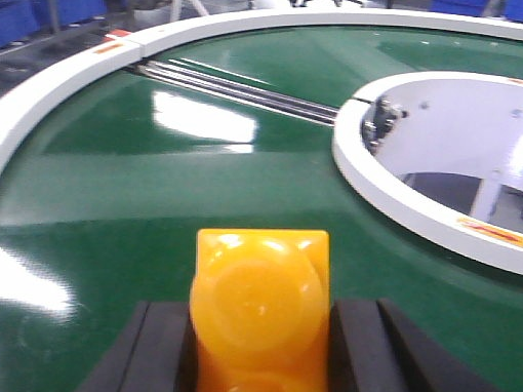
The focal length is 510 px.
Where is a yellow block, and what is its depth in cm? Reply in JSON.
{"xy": [260, 281], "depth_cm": 10.8}
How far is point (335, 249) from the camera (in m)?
0.630
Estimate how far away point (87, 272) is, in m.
0.568
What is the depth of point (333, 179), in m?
0.778
